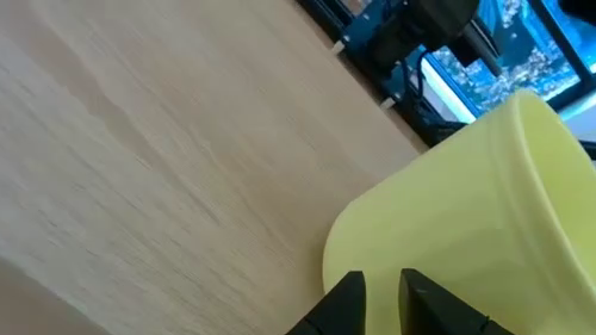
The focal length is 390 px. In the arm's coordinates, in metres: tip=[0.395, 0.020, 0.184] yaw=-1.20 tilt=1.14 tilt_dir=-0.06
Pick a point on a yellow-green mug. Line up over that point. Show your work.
Yellow-green mug: at (494, 216)
Going straight down, the gripper lands at: (281, 327)
Offset right in the image ≈ 0.011 m
Offset up in the image ≈ 0.013 m
Image right, in the arm's axes = (cos(yaw), sin(yaw)) = (cos(-1.20), sin(-1.20)) = (0.362, -0.932)
Image up, in the arm's axes = (-sin(yaw), cos(yaw)) = (0.932, 0.362)
Move = offset right × image right + offset up × image up = 0.011 × (0.362, -0.932) + 0.013 × (0.932, 0.362) = (0.016, -0.006) m
New position = tip + move = (0.395, 0.020) + (0.016, -0.006) = (0.411, 0.014) m
Distance to move = √(0.016² + (-0.006)²) = 0.017 m
Already lined up (within 0.02 m)? 0.017 < 0.02, so yes
